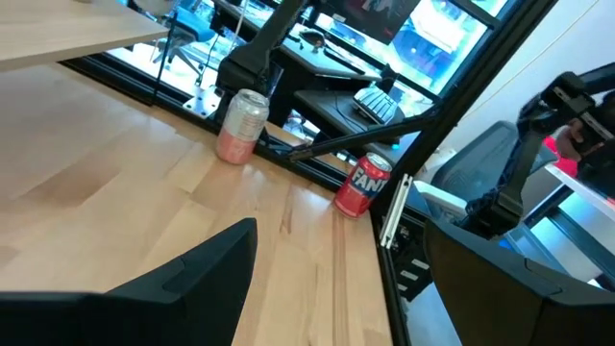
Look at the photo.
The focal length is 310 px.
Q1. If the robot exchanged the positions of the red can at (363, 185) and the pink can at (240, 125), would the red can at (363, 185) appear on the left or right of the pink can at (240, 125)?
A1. left

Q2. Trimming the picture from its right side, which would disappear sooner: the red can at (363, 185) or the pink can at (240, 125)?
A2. the red can

